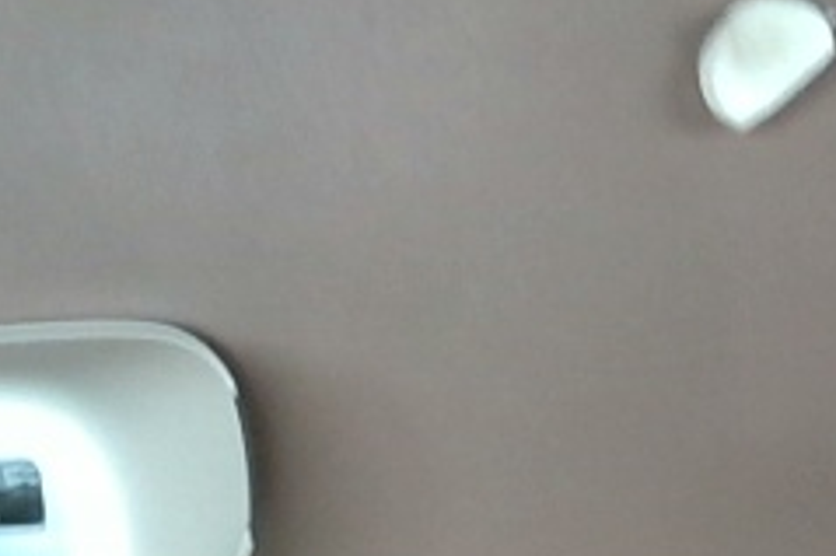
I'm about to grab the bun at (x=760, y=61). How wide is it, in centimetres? Best guess: 6.4 centimetres.
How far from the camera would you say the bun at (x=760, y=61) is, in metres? I'd say 0.589 metres.
